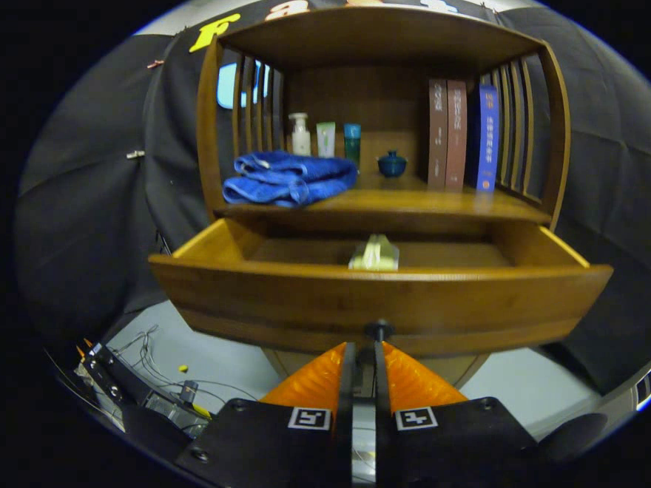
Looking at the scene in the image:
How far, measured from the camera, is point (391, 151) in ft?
1.622

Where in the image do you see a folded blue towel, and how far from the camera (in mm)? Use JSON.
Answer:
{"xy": [287, 178], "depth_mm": 354}

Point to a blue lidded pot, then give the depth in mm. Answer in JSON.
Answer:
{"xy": [392, 164], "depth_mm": 483}

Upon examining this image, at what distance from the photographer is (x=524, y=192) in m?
0.319

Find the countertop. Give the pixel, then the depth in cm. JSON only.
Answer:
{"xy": [405, 199], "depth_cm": 34.8}

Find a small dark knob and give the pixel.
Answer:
[379, 330]

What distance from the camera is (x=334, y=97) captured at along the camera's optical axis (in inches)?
21.22

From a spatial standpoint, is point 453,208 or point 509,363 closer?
point 453,208

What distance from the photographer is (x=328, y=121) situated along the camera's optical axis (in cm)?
57.7

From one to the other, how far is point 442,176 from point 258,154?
0.363m

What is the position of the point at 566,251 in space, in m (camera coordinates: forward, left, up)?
(0.176, -0.276, -0.008)

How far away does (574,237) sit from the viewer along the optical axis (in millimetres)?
510

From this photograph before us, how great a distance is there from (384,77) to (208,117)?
18.38 inches

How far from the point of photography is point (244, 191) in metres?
0.359

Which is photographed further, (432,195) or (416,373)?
(432,195)

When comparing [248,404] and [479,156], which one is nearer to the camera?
[248,404]

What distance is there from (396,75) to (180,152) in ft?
3.432

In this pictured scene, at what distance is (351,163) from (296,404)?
42.2cm

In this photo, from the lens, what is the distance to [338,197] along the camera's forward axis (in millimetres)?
377

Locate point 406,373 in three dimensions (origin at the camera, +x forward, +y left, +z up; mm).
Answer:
(93, -35, -70)

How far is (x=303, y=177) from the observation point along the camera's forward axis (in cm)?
33.6
